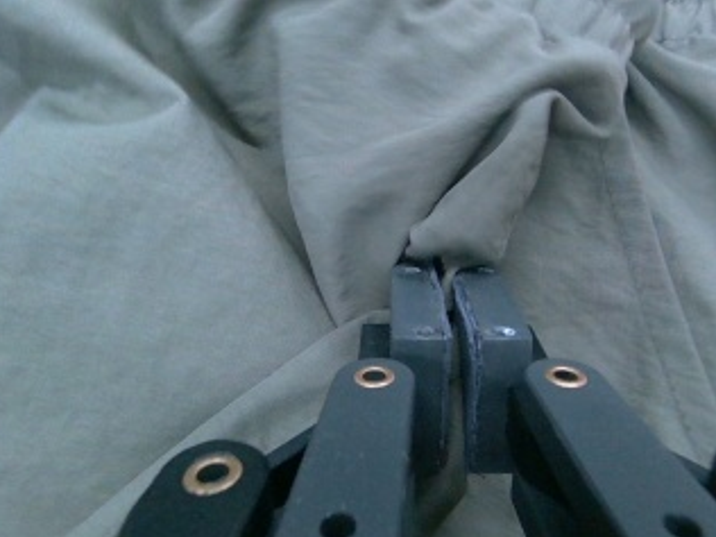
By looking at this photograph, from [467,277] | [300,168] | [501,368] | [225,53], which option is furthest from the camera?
[225,53]

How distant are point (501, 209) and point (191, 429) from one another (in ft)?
0.251

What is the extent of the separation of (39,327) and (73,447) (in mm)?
27

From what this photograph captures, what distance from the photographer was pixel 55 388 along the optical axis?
10.2cm

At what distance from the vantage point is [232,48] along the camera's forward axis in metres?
0.151

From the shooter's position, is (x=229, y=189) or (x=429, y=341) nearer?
(x=429, y=341)

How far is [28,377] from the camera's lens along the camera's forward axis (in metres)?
0.103

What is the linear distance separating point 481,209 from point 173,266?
0.071 m

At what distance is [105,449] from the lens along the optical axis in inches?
3.88

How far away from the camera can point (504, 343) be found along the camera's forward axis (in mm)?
77

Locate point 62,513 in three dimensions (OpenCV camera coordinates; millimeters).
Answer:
(-55, 46, 96)

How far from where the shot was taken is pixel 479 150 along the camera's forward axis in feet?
0.381

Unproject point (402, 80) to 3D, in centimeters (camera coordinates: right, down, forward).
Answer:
(1.2, -5.0, 12.9)

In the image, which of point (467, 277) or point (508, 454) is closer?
point (508, 454)

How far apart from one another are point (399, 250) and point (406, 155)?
0.85 inches

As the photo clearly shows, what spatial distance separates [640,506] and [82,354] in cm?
10.3

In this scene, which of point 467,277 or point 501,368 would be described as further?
point 467,277

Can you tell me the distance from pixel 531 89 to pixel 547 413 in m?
0.083

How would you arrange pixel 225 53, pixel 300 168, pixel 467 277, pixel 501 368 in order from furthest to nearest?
pixel 225 53, pixel 300 168, pixel 467 277, pixel 501 368

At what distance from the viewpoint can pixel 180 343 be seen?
0.107 meters

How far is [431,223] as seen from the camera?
10.5 cm

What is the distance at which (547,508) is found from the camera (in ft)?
0.212

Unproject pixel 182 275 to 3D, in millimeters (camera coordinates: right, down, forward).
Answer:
(-40, 2, 116)
